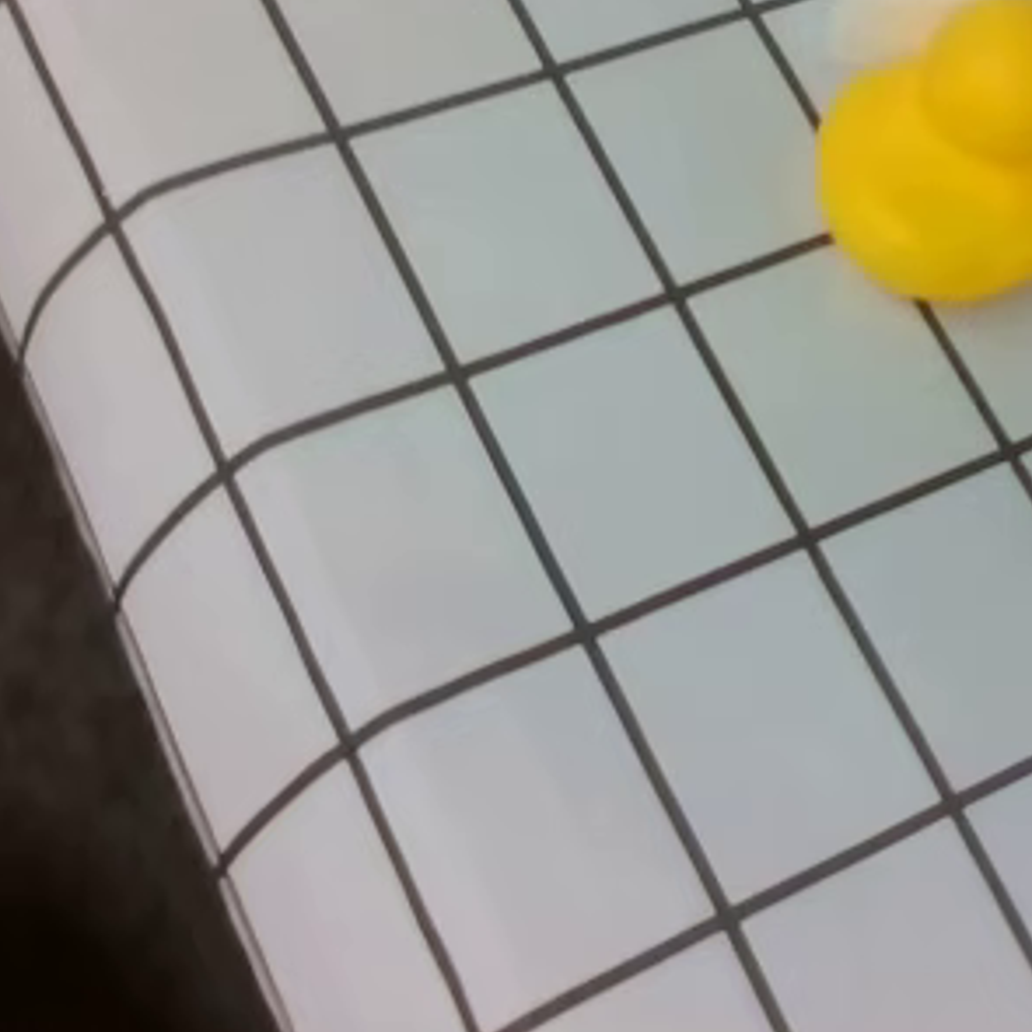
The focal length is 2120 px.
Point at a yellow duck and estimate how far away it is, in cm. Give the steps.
Position in the image: (946, 145)
Edges: (956, 12), (956, 299)
Apparent size = 299 − 12 = 287 px
Physical size ≈ 4.7 cm
Depth = focal length × physical size ÷ apparent size = 2120 × 4.7 ÷ 287 = 34.7 cm
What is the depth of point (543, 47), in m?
0.366
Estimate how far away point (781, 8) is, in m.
0.382
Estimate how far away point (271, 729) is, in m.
0.310
